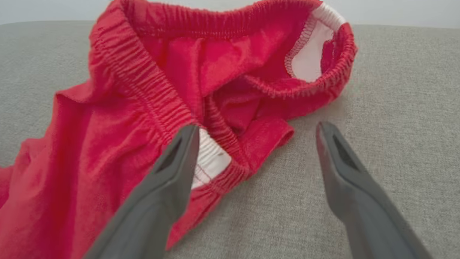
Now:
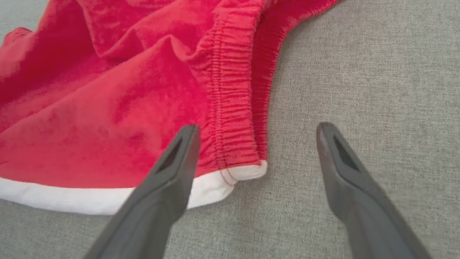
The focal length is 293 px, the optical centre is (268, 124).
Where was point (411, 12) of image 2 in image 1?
[424, 210]
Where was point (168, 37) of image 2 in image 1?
hidden
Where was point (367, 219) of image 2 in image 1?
on the gripper
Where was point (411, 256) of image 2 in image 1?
on the gripper
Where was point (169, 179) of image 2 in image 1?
on the gripper
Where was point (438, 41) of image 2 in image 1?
out of view
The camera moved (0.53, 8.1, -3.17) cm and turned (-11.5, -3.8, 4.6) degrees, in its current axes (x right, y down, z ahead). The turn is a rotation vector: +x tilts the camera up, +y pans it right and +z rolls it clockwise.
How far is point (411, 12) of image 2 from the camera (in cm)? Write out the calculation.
Same point in image 1: (424, 210)
Lens distortion: small
Corrected for the turn = (424, 210) rotated by (11.5, 3.8, -4.6) degrees = (448, 138)
Disparity in y = 138 − 12 = 126 px
Pixels from centre = 138 − 124 = 14 px
Depth = (focal length × move down − pixels from centre × move ahead) ÷ disparity = (293 × 8.1 − 14 × (-3.17)) ÷ 126 = (2373.3 − (-44.38)) ÷ 126 = 2417.68 ÷ 126 = 19.2 cm
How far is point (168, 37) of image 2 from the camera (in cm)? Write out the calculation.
Same point in image 1: hidden, so can't triangulate
Depth by eye ≈ 15.8 cm
